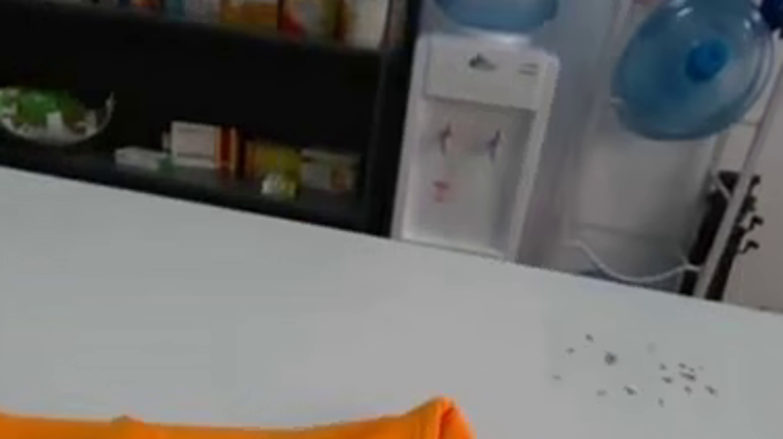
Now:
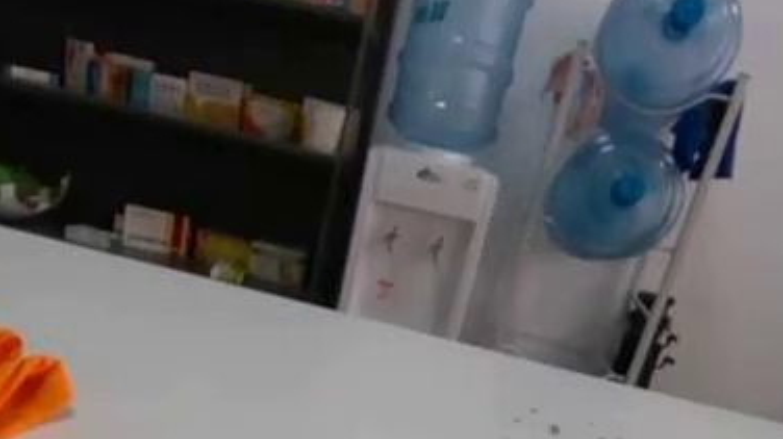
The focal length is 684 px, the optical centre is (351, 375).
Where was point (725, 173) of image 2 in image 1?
out of view
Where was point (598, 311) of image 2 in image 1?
[673, 196]
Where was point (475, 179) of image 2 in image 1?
[533, 64]
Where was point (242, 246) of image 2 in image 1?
[292, 155]
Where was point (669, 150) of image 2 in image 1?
[757, 7]
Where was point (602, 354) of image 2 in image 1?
[677, 243]
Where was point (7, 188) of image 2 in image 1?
[54, 116]
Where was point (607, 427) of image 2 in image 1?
[669, 351]
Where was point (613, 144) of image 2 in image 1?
[690, 6]
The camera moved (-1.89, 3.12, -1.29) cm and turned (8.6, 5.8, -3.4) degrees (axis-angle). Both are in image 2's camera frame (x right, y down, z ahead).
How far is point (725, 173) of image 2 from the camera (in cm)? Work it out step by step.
Same point in image 1: out of view, so can't triangulate
Estimated depth ~ 146.4 cm
